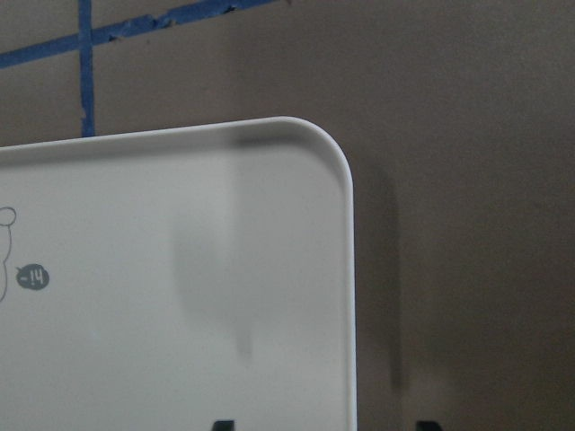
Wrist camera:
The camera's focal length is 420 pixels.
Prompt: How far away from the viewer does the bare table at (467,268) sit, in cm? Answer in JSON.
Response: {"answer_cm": 18.1}

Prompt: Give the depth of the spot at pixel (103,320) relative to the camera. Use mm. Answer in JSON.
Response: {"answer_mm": 234}

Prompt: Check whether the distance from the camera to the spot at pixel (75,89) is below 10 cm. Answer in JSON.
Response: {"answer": false}

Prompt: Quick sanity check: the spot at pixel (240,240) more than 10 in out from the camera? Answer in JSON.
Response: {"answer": false}

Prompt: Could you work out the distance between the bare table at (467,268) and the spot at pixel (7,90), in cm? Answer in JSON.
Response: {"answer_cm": 31.0}

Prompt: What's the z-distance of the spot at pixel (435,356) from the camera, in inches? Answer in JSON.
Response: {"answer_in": 7.3}

